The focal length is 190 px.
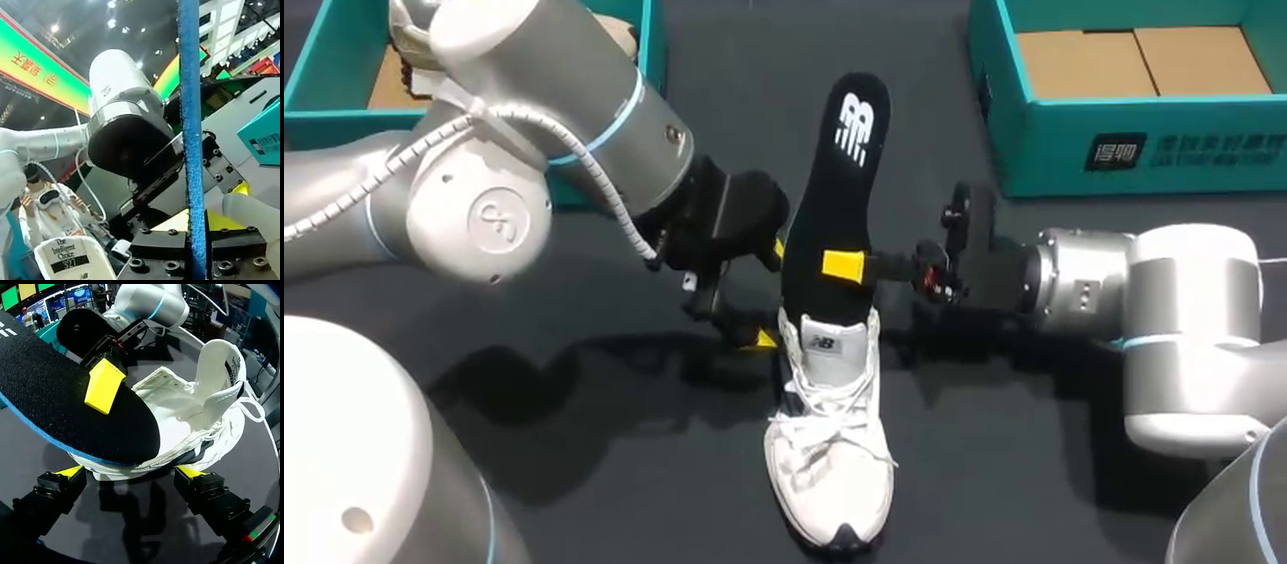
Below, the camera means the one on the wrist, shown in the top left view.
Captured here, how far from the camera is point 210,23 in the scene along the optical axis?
6278 mm

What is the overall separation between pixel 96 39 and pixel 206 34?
4.35 metres

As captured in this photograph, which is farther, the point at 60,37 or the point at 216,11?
the point at 216,11

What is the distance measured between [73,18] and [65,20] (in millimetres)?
263

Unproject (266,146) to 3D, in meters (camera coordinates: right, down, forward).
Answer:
(0.309, 0.016, 0.402)

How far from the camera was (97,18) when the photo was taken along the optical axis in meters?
5.14

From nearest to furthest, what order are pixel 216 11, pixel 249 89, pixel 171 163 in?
pixel 171 163 < pixel 249 89 < pixel 216 11

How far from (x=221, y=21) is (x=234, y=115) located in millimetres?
6187

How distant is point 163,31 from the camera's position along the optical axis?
6.39m

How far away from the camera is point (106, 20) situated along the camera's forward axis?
5301mm

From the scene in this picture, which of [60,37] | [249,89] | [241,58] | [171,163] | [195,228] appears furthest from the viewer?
[241,58]

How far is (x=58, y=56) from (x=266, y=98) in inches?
238.79

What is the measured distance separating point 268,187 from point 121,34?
669.3 cm

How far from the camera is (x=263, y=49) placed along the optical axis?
623.3 cm

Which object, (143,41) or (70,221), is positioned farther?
(143,41)

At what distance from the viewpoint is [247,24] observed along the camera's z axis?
6133 millimetres

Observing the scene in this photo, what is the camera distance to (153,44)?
261.66 inches

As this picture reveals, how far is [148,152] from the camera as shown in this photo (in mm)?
189

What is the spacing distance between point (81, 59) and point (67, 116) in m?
1.99

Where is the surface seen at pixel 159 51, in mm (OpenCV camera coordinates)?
(565, -3352, 6834)

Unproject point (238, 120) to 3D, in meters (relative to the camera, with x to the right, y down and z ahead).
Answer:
(1.333, -0.272, 2.392)

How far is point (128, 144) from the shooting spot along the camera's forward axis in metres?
0.18

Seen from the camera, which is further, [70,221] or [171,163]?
[70,221]
